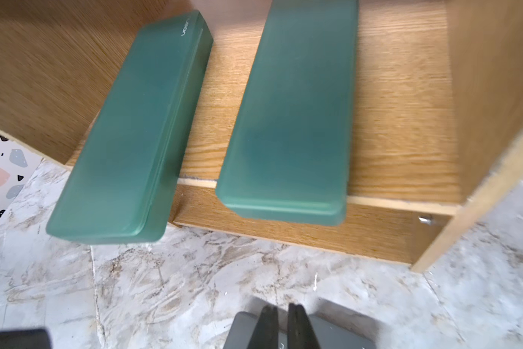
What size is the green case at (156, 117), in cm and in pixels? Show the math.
Real span ~ 19.0 cm
Endpoints: (98, 243), (203, 18)
Span in the image = sqrt((203 - 98)**2 + (243 - 18)**2) = 248 px
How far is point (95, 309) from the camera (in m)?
0.348
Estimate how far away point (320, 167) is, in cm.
12.4
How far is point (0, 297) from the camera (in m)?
0.402
